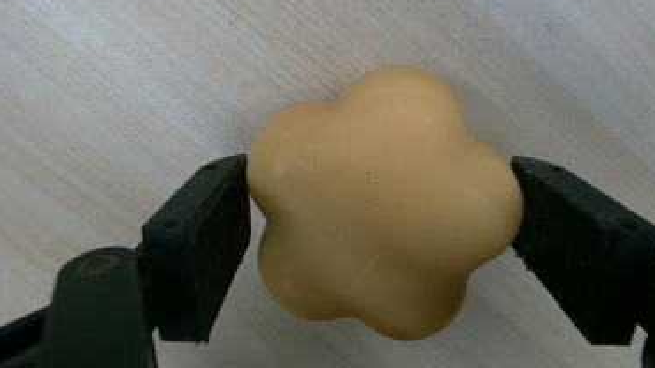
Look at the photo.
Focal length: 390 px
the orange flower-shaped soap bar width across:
56 mm
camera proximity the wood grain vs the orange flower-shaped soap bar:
The orange flower-shaped soap bar
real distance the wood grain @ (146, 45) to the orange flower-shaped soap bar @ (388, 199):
87 mm
